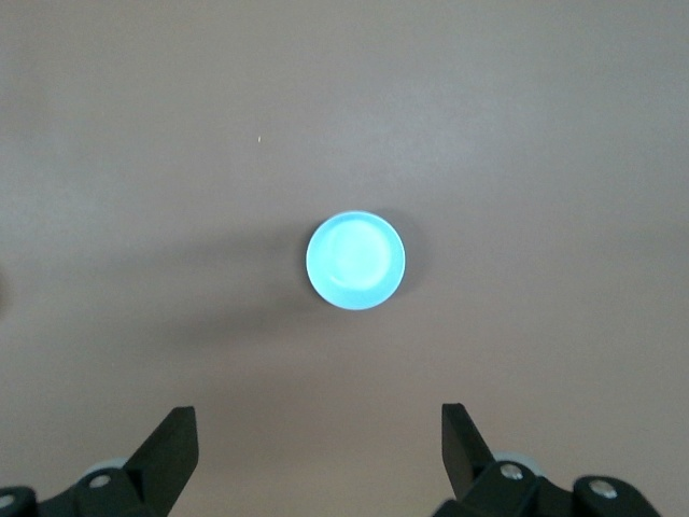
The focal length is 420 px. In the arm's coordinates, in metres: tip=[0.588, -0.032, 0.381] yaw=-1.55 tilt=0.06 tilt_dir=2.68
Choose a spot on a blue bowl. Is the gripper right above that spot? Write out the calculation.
Blue bowl: pixel (355, 253)
Where the gripper would land: (343, 256)
Offset right in the picture: about 0.016 m
Offset up in the picture: about 0.005 m
Picture right, in the arm's axes = (cos(yaw), sin(yaw)) = (cos(-1.55), sin(-1.55)) = (0.021, -1.000)
Picture up, in the arm's axes = (-sin(yaw), cos(yaw)) = (1.000, 0.021)
Move = offset right * picture right + offset up * picture up = 0.016 * (0.021, -1.000) + 0.005 * (1.000, 0.021) = (0.005, -0.016) m
Target = tip + move = (0.588, -0.032) + (0.005, -0.016) = (0.593, -0.048) m
Length of the move = sqrt(0.005^2 + (-0.016)^2) = 0.017 m
Lined up (within 0.02 m)? 0.017 < 0.02, so yes
